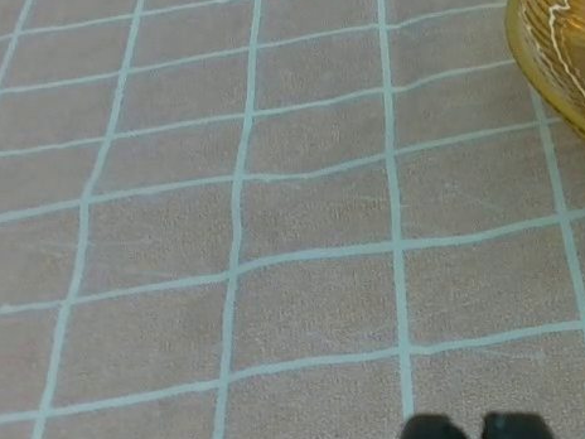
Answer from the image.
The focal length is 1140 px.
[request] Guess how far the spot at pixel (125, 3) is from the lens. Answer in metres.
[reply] about 0.46 metres
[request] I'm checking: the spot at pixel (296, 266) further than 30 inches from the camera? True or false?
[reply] false
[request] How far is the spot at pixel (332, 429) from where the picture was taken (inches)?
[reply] about 11 inches
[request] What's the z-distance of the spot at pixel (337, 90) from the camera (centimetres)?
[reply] about 38 centimetres
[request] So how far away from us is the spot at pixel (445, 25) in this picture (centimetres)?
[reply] about 40 centimetres
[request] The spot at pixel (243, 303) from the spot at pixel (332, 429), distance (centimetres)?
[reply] about 5 centimetres
